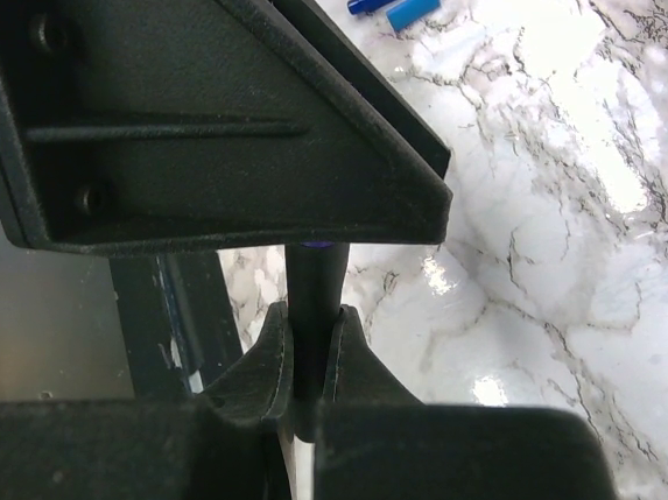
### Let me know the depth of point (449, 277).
251 mm

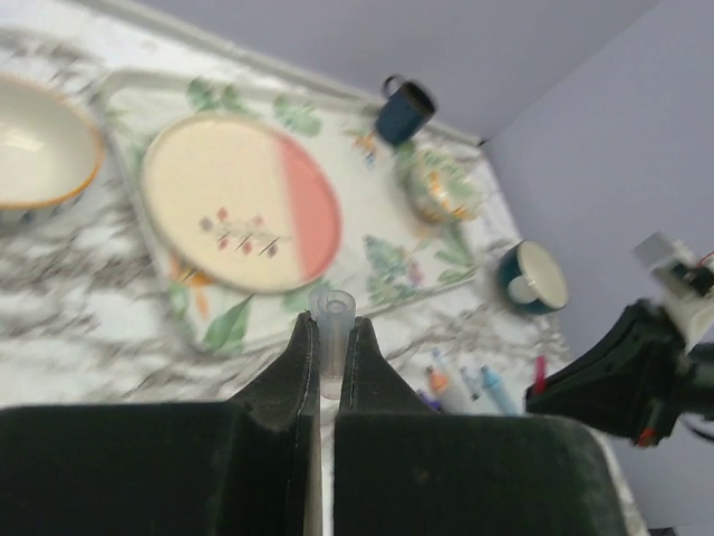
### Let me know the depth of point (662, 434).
329 mm

